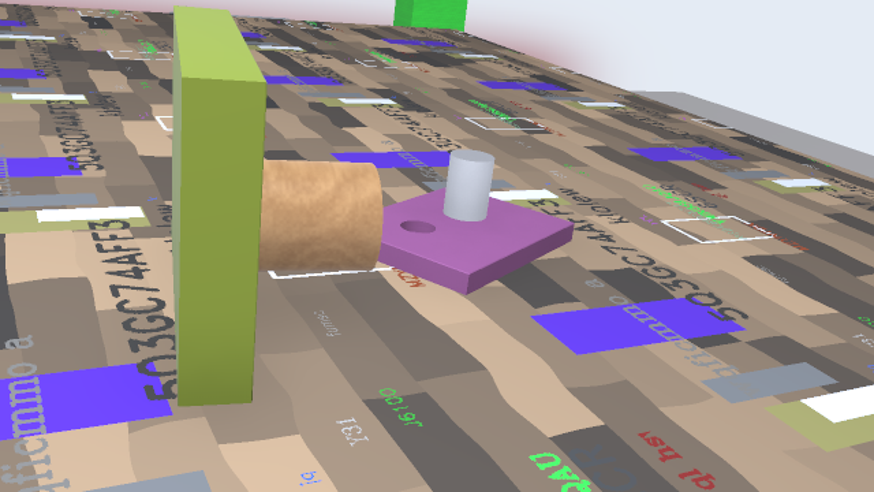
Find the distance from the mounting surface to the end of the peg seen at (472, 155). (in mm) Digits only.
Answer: 37
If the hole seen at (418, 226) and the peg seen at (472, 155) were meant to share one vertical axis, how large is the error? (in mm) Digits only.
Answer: 43
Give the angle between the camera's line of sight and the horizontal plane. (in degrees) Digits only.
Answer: 21
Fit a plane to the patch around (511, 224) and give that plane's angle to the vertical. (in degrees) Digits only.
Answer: 90
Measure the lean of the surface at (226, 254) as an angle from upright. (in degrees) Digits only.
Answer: 0
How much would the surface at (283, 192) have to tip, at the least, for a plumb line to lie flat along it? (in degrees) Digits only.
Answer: 44
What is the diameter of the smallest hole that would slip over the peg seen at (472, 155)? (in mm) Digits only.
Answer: 26
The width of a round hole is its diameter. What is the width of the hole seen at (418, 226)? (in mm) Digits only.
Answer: 21
